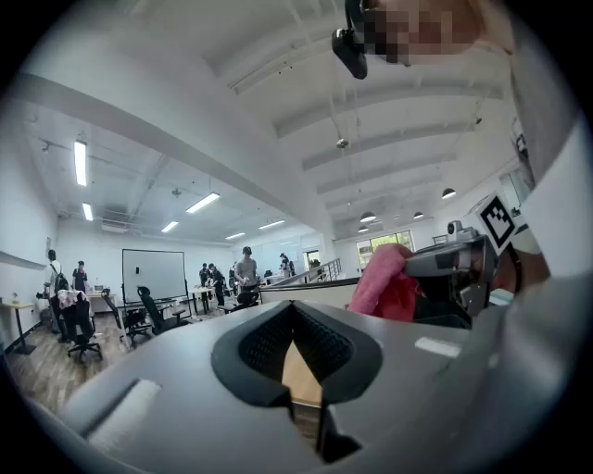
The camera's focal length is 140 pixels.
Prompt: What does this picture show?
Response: A fisheye view past a gripper's dark jaws into a bright, white-walled room with office chairs, a whiteboard and several people in the background.

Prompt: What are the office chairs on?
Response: The wood-look floor.

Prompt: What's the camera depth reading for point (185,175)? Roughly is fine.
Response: 2.9 m

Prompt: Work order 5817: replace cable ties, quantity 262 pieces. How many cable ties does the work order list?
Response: The work order lists 262 pieces.

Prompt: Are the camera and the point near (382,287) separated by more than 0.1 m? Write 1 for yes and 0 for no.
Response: 1

